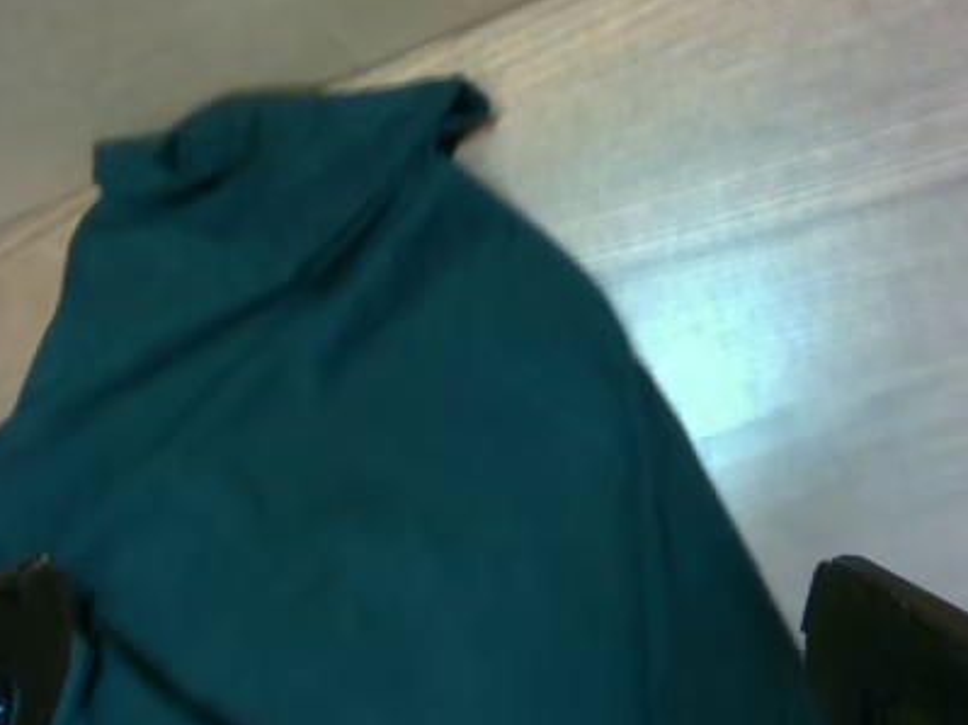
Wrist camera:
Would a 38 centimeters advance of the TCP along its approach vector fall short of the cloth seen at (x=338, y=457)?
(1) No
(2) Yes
1
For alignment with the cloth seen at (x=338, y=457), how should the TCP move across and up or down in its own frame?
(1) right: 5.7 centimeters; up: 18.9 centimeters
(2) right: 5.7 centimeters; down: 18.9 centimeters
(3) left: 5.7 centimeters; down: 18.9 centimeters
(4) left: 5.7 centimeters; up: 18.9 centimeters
3
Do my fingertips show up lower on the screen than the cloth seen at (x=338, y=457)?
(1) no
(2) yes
2
